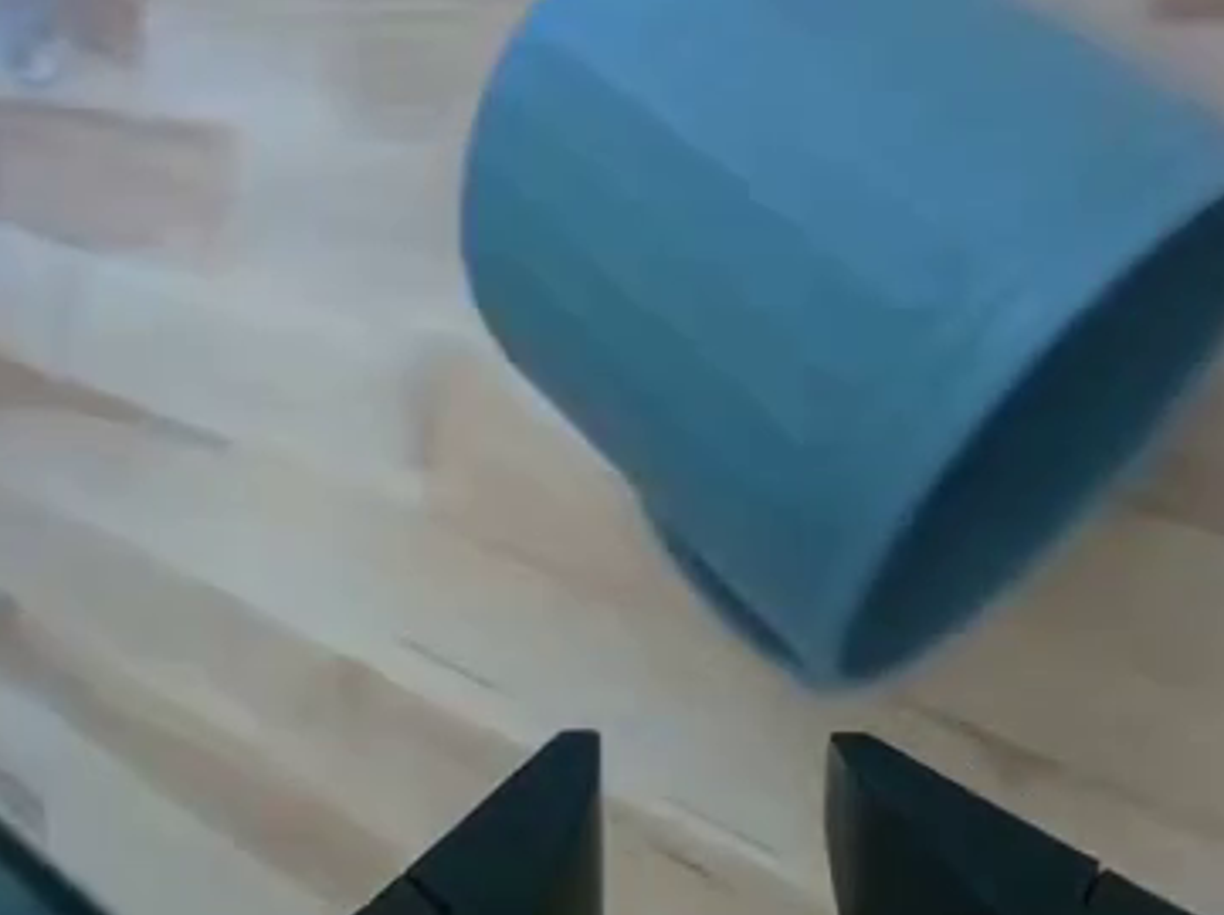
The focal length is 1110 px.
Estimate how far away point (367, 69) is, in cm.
26.4
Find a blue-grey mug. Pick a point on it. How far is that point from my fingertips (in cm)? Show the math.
Where the fingertips would meet: pixel (745, 781), depth ≈ 10.9 cm
Blue-grey mug: pixel (869, 242), depth ≈ 11.4 cm
Forward = object depth - fingertip depth = 11.4 - 10.9 = 0.5 cm
Right of the fingertips ≈ 1.3 cm
Down from the fingertips ≈ -5.5 cm
Distance = sqrt(forward^2 + right^2 + down^2) = sqrt(0.5^2 + 1.3^2 + (-5.5)^2) = 5.7 cm
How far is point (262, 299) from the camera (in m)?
0.299
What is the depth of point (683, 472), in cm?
13.3
